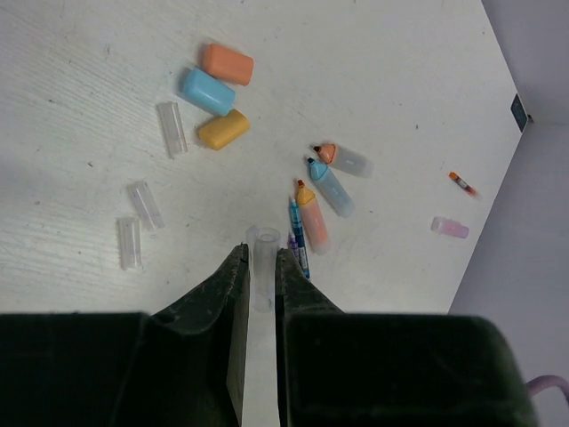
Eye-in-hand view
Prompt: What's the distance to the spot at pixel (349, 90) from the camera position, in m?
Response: 0.394

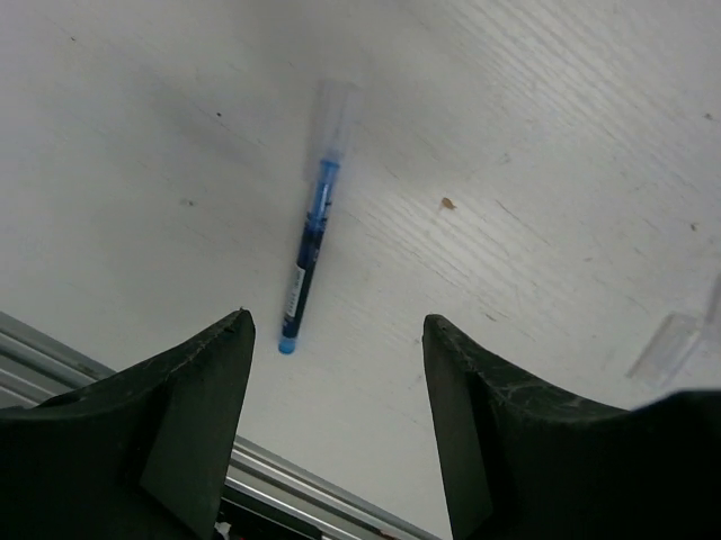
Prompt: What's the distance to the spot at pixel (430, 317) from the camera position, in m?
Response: 0.142

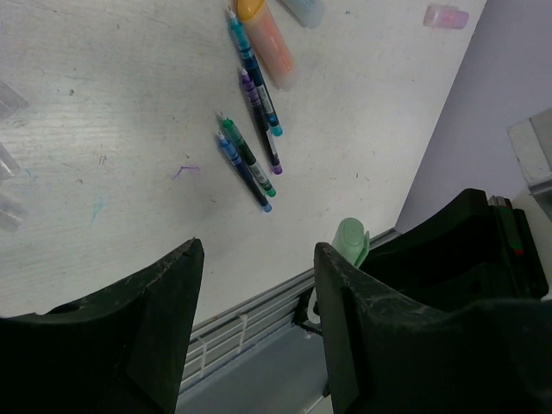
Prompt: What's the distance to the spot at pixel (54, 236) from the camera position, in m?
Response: 0.219

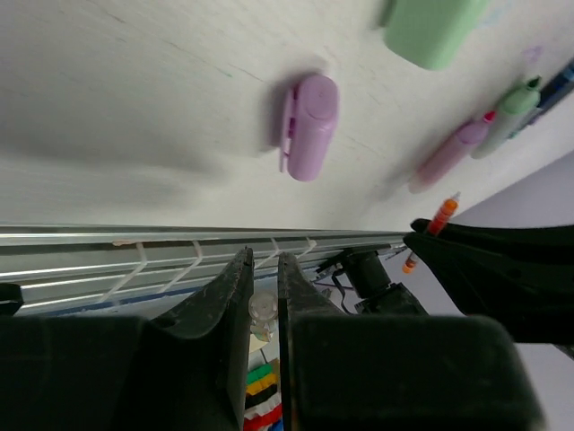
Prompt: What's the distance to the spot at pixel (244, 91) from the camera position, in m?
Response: 0.117

